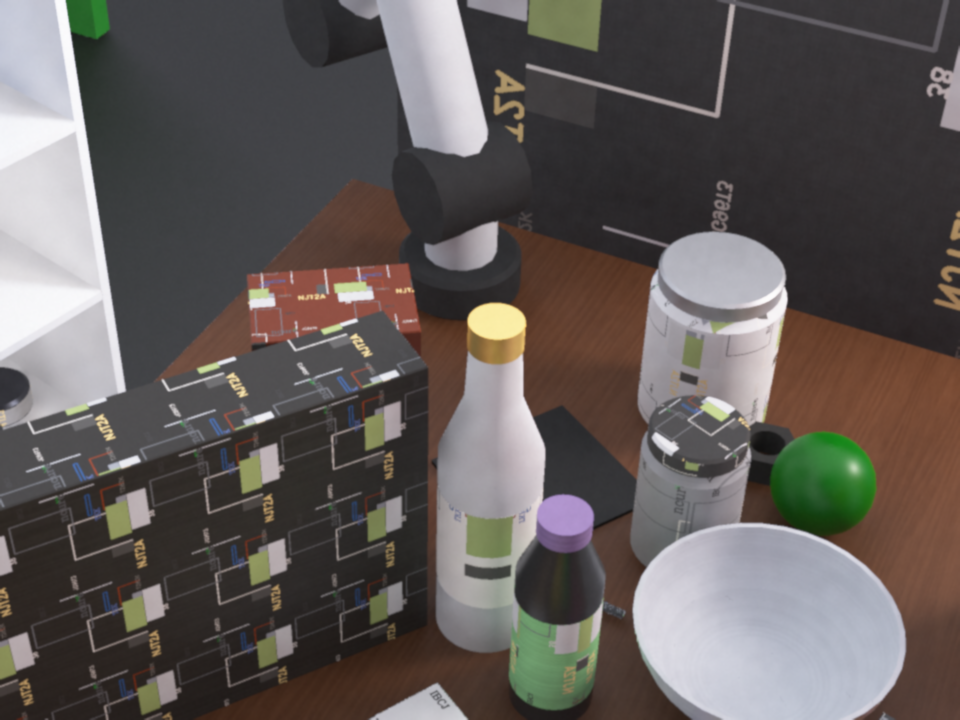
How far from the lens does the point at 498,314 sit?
848 millimetres

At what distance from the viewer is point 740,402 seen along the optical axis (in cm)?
108.0

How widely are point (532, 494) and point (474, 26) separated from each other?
1.831 ft

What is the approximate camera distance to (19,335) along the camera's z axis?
180.7cm

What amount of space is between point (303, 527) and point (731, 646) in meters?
0.277

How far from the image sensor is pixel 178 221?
7.841ft

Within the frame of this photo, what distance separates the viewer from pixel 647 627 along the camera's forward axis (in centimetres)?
94.5

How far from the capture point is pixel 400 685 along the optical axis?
0.950 m

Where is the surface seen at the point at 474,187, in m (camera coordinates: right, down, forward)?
(-0.004, -0.122, 1.148)

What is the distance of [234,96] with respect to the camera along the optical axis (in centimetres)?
266.1

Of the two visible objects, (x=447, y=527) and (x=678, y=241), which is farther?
(x=678, y=241)

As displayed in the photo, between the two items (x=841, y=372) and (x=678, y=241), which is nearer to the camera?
(x=678, y=241)

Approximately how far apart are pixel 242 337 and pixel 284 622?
1.070ft

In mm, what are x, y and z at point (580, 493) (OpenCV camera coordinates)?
(66, 88, 1070)

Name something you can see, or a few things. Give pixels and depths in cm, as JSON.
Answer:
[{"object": "ball", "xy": [823, 483], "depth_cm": 100.7}, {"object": "bottle", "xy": [556, 614], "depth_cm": 86.8}]

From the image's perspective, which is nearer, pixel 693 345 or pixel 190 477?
pixel 190 477

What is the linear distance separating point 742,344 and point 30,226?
3.666ft

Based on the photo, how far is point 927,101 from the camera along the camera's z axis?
3.920 ft
